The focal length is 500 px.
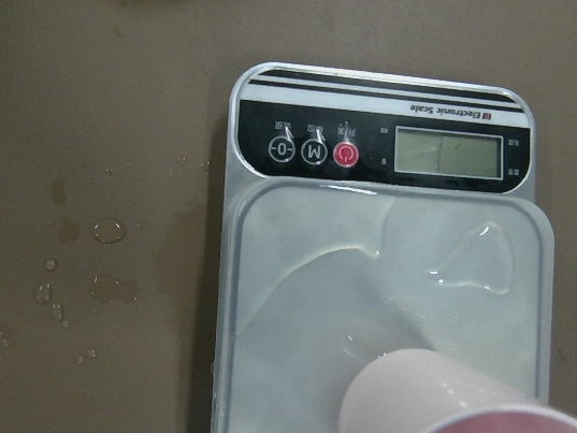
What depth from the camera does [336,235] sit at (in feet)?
0.673

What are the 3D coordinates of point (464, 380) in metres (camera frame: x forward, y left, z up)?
(0.173, -0.062, -0.058)

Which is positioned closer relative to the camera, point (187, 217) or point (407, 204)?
point (407, 204)

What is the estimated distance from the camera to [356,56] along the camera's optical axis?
0.816 feet

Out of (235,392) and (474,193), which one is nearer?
(235,392)

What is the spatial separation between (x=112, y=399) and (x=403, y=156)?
0.559 feet

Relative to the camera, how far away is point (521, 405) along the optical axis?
17.4 centimetres

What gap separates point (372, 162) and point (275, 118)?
0.157 ft

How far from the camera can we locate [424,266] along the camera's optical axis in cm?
21.0

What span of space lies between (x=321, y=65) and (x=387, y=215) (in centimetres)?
8.7

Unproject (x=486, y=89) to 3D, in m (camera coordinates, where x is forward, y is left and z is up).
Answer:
(0.236, -0.095, 0.061)

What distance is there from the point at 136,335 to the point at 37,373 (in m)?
0.044

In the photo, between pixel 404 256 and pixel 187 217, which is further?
pixel 187 217

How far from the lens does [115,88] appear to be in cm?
23.2

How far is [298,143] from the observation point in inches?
8.69

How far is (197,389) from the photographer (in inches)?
9.08

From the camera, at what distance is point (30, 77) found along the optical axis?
22.7cm

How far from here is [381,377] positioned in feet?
0.599

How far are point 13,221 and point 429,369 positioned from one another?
0.184 metres

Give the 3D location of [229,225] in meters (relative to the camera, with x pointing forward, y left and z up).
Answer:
(0.203, 0.024, -0.003)

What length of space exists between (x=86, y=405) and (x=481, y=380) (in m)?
0.167

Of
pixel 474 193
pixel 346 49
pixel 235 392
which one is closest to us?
pixel 235 392

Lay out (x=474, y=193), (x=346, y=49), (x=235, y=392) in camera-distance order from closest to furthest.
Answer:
(x=235, y=392) → (x=474, y=193) → (x=346, y=49)
